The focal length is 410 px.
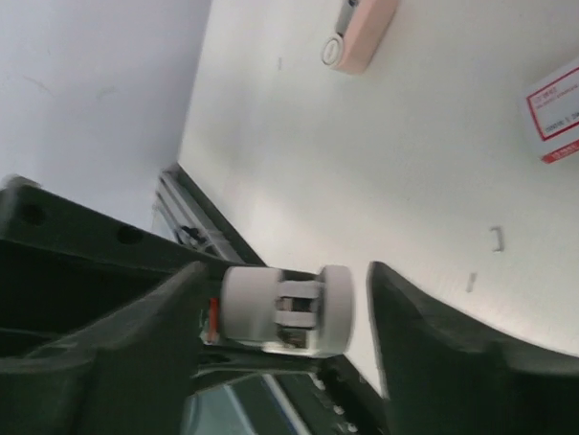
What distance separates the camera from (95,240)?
0.499 ft

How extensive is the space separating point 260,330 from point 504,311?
6.27 inches

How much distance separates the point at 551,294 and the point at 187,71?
2.137ft

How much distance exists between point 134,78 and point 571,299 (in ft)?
2.192

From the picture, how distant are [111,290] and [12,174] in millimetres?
604

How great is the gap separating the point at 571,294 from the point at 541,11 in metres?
0.149

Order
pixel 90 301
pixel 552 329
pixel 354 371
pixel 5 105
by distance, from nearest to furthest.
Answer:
pixel 90 301 → pixel 552 329 → pixel 354 371 → pixel 5 105

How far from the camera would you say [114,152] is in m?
0.704

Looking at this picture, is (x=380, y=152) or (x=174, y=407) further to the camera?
(x=380, y=152)

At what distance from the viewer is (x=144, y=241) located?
160mm

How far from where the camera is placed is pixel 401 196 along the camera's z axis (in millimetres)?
291

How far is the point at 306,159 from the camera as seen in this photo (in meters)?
0.391

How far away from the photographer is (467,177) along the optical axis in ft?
0.815

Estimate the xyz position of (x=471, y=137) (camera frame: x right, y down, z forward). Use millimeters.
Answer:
(110, -48, 248)

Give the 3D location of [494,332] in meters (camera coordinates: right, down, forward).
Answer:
(0.043, 0.024, 0.086)

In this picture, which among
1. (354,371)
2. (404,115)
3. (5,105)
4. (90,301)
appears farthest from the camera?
(5,105)

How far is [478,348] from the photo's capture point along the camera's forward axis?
0.073 m

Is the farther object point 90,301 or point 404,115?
point 404,115

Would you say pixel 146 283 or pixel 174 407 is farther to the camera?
pixel 146 283

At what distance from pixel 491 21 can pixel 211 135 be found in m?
0.419

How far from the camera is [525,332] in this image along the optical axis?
21.3cm

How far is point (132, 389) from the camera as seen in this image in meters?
0.078

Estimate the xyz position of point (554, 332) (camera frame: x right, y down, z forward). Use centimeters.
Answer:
(13.2, 5.7, 20.2)
